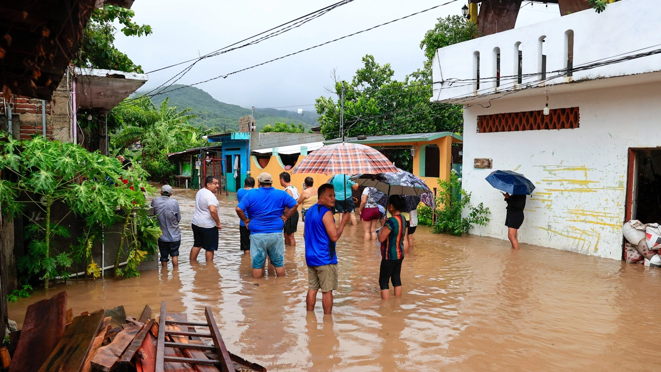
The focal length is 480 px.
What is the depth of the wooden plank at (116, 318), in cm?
527.3
